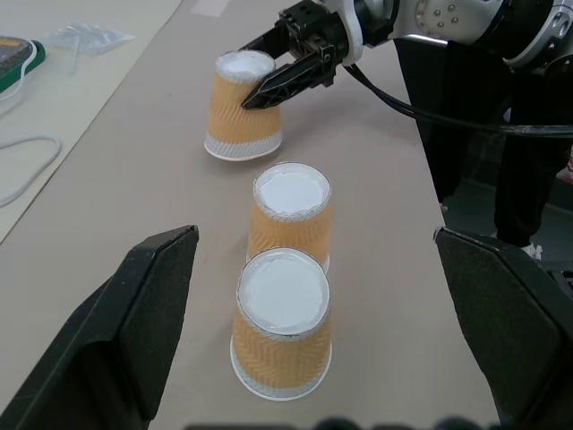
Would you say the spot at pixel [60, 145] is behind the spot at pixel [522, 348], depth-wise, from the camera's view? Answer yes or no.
Yes.

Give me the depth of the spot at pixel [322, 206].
Close to 9.2in.

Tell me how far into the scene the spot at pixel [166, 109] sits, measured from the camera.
Around 17.0in.

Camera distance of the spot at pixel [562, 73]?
It's about 12.1in away.

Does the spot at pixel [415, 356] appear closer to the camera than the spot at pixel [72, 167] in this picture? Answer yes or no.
Yes.

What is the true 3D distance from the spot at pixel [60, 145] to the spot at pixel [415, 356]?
Around 15.9in, point to point.

